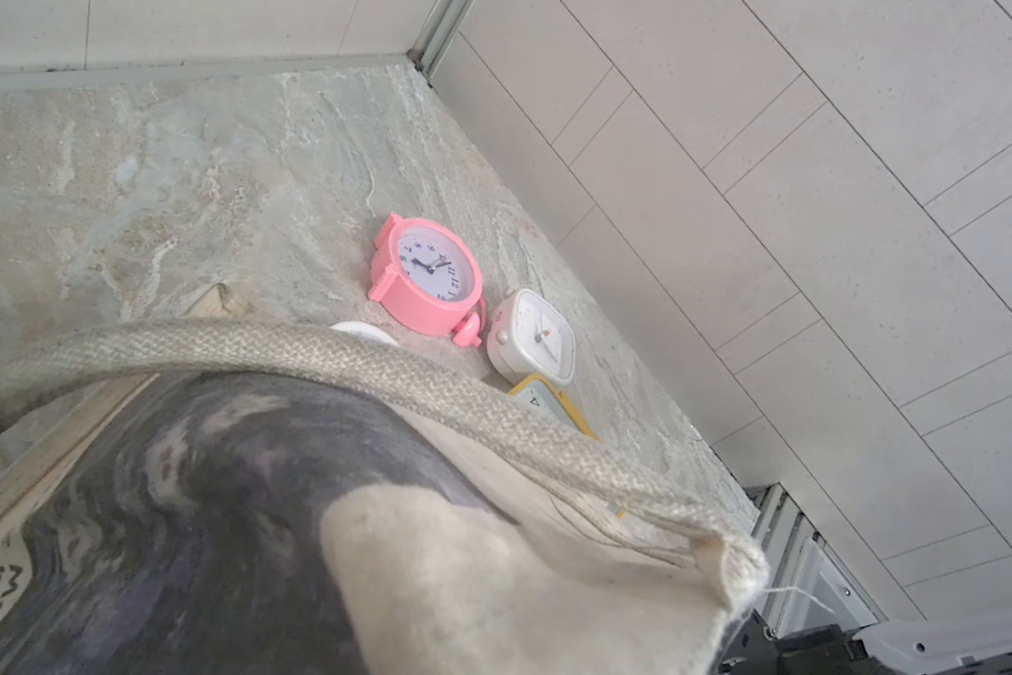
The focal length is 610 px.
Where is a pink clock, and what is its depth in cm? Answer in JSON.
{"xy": [427, 285], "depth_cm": 56.7}
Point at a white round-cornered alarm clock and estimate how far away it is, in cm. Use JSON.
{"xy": [530, 342], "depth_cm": 59.6}
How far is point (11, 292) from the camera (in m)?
0.40
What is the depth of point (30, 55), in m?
0.49
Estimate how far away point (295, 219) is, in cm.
55.9
